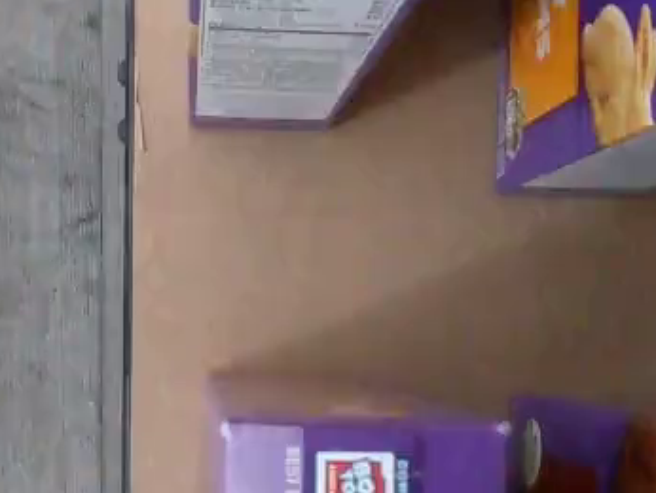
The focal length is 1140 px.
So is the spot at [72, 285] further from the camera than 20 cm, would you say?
Yep.

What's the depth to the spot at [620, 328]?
24.6 cm from the camera.

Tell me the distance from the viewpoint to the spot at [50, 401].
It's 44.1 cm away.

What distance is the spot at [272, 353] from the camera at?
It's 23.8 cm away.

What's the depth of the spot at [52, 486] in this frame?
Roughly 43.8 cm.

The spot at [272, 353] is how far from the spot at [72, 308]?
22.4 cm

